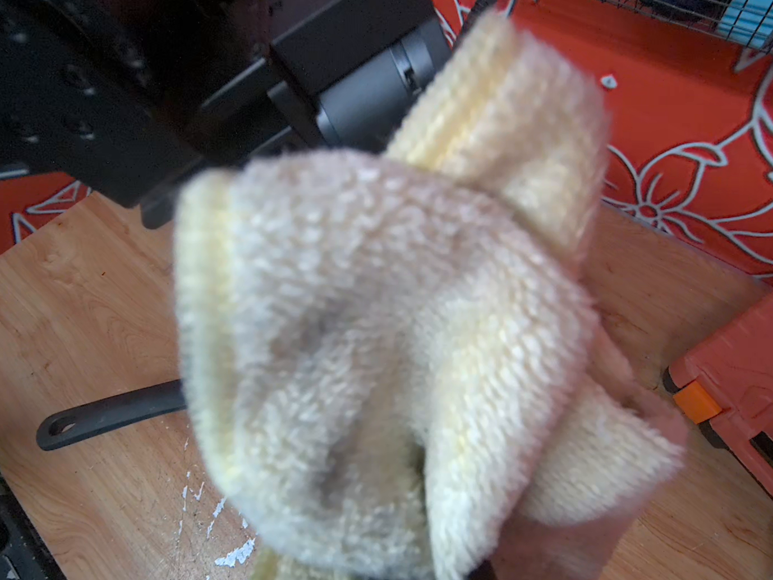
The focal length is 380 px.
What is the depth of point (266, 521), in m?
0.064
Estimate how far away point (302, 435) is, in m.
0.061
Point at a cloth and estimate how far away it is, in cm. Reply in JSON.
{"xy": [416, 339], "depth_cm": 6.4}
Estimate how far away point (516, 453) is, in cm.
6.6
